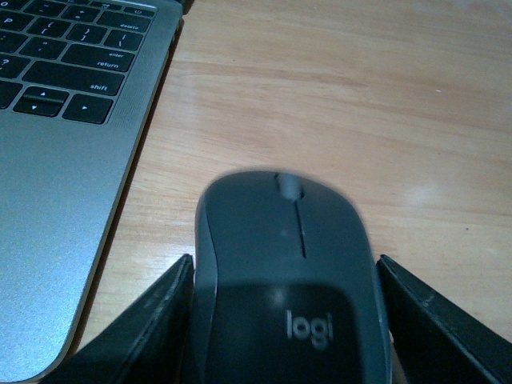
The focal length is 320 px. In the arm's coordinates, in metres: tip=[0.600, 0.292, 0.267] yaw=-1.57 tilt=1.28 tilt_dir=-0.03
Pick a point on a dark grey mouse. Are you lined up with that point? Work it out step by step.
Dark grey mouse: at (284, 264)
Spot straight below the gripper: (281, 267)
Offset right in the picture ≈ -0.002 m
Offset up in the picture ≈ -0.008 m
Picture right, in the arm's axes = (cos(yaw), sin(yaw)) = (cos(-1.57), sin(-1.57)) = (0.001, -1.000)
Picture up, in the arm's axes = (-sin(yaw), cos(yaw)) = (1.000, 0.001)
Move = offset right * picture right + offset up * picture up = -0.002 * (0.001, -1.000) + (-0.008) * (1.000, 0.001) = (-0.008, 0.002) m
New position = tip + move = (0.600, 0.292) + (-0.008, 0.002) = (0.592, 0.294) m
Distance to move = sqrt((-0.008)^2 + 0.002^2) = 0.008 m
Lined up (within 0.02 m)? 0.008 < 0.02, so yes
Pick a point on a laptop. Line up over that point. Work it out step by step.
Laptop: at (57, 160)
Spot straight below the gripper: (281, 267)
Offset right in the picture ≈ -0.083 m
Offset up in the picture ≈ 0.036 m
Picture right, in the arm's axes = (cos(yaw), sin(yaw)) = (cos(-1.57), sin(-1.57)) = (0.001, -1.000)
Picture up, in the arm's axes = (-sin(yaw), cos(yaw)) = (1.000, 0.001)
Move = offset right * picture right + offset up * picture up = -0.083 * (0.001, -1.000) + 0.036 * (1.000, 0.001) = (0.036, 0.083) m
New position = tip + move = (0.600, 0.292) + (0.036, 0.083) = (0.636, 0.375) m
Distance to move = sqrt(0.036^2 + 0.083^2) = 0.090 m
Lined up to begin with (within 0.02 m)? 0.090 >= 0.02, so no
